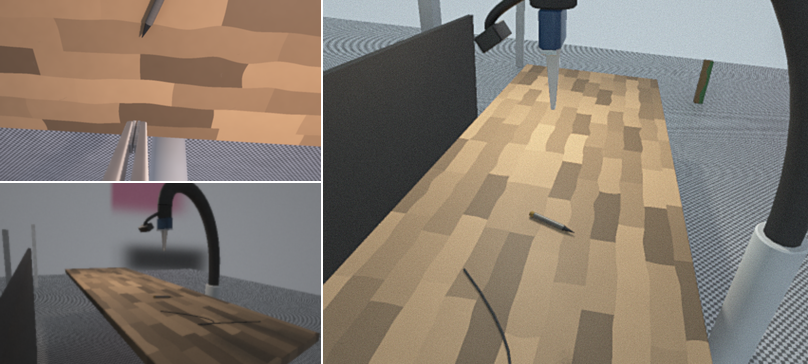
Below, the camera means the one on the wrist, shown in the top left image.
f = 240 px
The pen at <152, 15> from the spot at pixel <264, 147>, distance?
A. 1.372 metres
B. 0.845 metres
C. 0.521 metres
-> A
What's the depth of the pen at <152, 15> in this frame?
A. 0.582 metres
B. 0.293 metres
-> B
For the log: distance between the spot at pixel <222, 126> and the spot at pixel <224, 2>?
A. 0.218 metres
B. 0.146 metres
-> A
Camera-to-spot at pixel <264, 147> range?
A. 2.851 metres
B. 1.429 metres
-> B
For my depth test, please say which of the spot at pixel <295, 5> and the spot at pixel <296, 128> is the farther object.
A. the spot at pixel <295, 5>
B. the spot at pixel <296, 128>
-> B
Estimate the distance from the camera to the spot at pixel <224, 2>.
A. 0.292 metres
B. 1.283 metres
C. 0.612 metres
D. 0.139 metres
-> A
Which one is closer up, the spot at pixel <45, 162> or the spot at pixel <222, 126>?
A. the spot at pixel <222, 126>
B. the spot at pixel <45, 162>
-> A
